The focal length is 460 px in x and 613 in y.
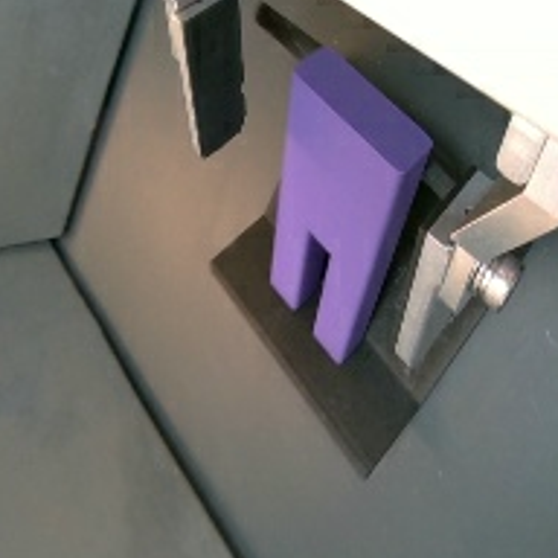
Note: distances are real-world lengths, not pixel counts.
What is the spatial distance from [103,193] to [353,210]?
9.86 inches

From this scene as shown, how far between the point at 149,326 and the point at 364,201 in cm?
22.0

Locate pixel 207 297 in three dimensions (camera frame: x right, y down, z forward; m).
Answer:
(-0.048, 0.010, 0.305)

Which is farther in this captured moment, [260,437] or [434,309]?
[260,437]

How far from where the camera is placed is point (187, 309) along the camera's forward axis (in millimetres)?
316

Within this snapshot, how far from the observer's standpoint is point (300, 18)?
0.257 meters

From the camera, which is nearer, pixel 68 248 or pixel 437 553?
pixel 437 553

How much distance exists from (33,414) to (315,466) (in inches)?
8.49

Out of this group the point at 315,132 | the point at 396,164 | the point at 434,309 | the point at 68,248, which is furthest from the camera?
the point at 68,248

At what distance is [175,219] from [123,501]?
0.495 feet

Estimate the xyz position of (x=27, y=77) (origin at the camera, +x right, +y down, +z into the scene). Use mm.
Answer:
(-182, -109, 333)

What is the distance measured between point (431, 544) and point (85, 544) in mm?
222

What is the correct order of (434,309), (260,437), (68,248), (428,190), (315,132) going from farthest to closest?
(68,248), (260,437), (428,190), (315,132), (434,309)

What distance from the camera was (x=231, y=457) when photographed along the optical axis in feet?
0.990

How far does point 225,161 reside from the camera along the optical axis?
0.954 feet

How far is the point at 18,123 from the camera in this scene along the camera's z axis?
346mm

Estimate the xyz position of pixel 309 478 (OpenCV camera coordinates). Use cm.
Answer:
(1.8, 9.0, 26.9)

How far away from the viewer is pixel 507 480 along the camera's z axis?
209mm

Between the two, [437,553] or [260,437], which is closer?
[437,553]

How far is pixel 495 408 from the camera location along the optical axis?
0.211 metres

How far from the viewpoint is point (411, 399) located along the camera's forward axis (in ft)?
0.736

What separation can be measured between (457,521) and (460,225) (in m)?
0.162

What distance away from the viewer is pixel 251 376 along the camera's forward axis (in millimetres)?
289
